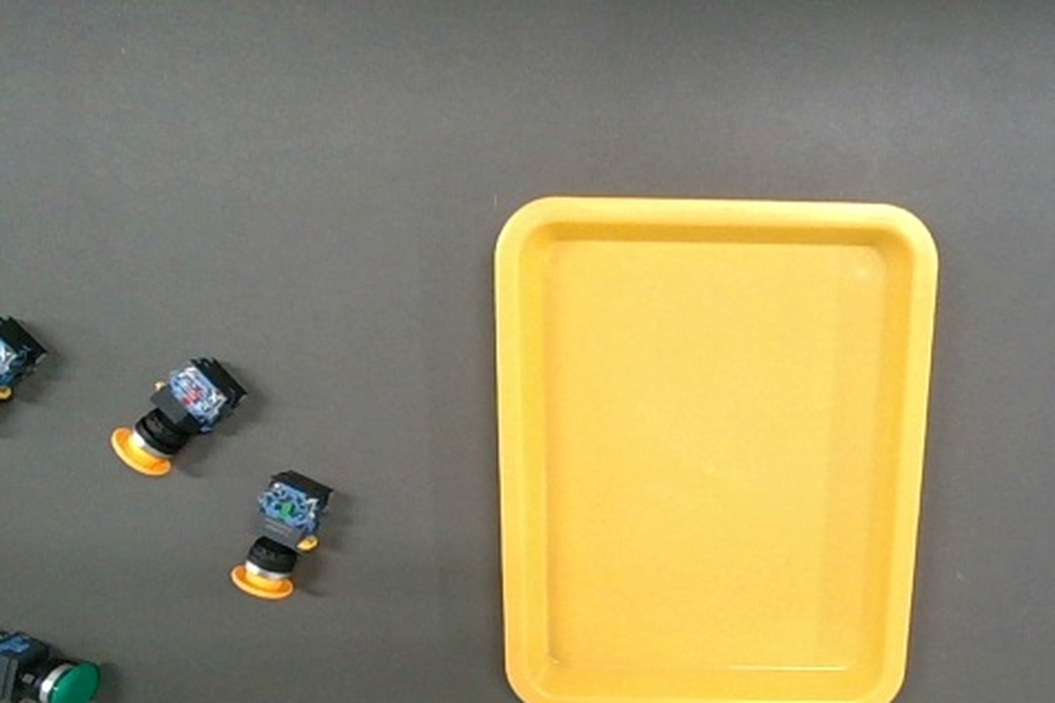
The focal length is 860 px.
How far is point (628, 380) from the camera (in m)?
0.552
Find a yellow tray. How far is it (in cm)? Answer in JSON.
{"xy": [714, 453], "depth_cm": 56.2}
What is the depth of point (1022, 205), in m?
0.528
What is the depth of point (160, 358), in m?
0.559
